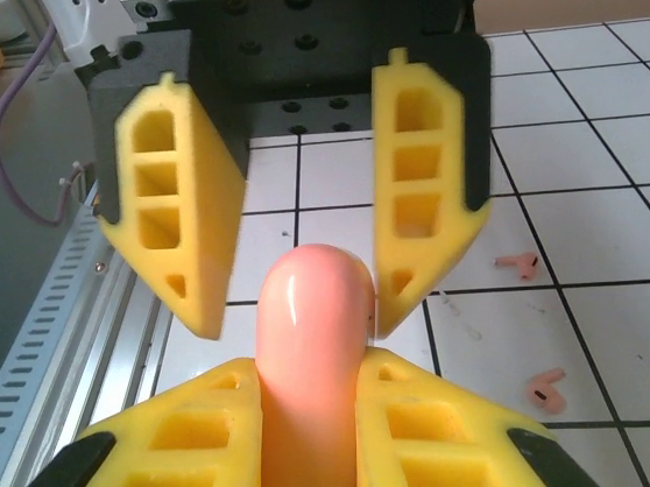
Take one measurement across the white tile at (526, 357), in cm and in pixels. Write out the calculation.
True size ~ 9.4 cm
Edge pixels: (441, 362), (583, 354)
Size in pixels = sqrt((583 - 441)**2 + (362 - 354)**2) = 142 px
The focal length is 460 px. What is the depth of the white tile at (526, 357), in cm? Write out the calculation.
Depth = focal length * true size / size in pixels = 460 * 9.4 / 142 = 30.5 cm
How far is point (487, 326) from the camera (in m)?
0.33
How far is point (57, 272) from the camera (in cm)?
41.8
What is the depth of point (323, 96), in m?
0.15
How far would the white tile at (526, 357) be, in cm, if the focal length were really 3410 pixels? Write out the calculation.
Depth = focal length * true size / size in pixels = 3410 * 9.4 / 142 = 225.7 cm
